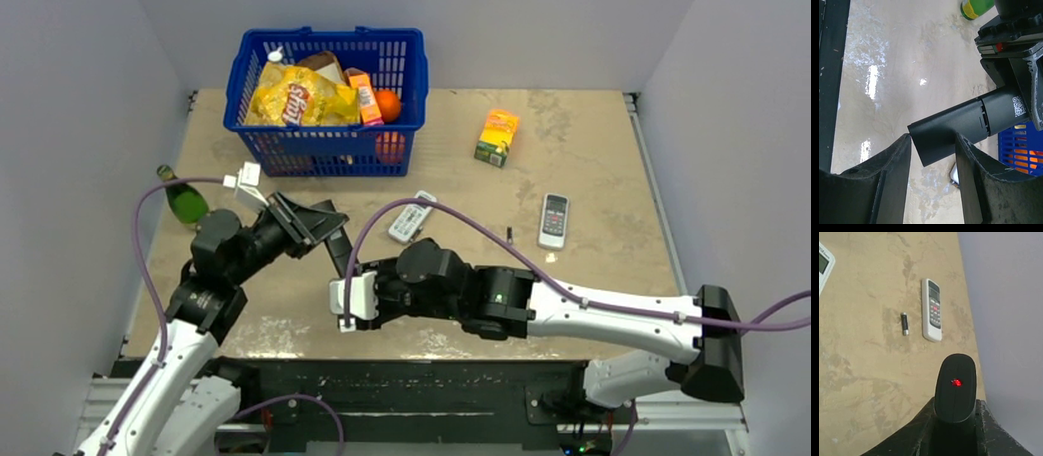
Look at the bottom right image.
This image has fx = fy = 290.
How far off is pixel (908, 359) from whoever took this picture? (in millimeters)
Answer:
553 millimeters
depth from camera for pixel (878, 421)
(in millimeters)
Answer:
459 millimeters
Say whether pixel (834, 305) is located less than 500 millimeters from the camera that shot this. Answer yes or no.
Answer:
yes
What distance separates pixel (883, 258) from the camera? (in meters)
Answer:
0.546 meters
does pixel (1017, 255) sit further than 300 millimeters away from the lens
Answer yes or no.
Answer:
yes
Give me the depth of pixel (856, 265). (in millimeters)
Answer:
486 millimeters
